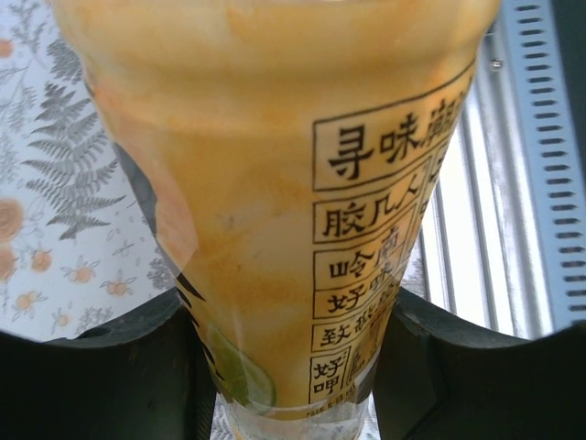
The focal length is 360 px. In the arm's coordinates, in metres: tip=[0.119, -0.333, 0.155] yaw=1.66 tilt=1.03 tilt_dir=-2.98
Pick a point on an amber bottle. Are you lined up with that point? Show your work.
Amber bottle: at (275, 183)
Where the gripper would land if it went straight down: (292, 265)
Gap right in the picture ≈ 0.012 m (as if seen from straight overhead; perspective puts the point's pixel left of the landing spot)
Gap up in the picture ≈ 0.007 m
Picture right, in the arm's axes = (cos(yaw), sin(yaw)) = (cos(1.66), sin(1.66)) = (-0.089, 0.996)
Picture up, in the arm's axes = (-sin(yaw), cos(yaw)) = (-0.996, -0.089)
Move = gap right × picture right + gap up × picture up = 0.012 × (-0.089, 0.996) + 0.007 × (-0.996, -0.089) = (-0.008, 0.011) m
Target = tip + move = (0.119, -0.333) + (-0.008, 0.011) = (0.111, -0.322) m
Distance to move = √((-0.008)² + 0.011²) = 0.014 m
Lined up (within 0.02 m)? 0.014 < 0.02, so yes
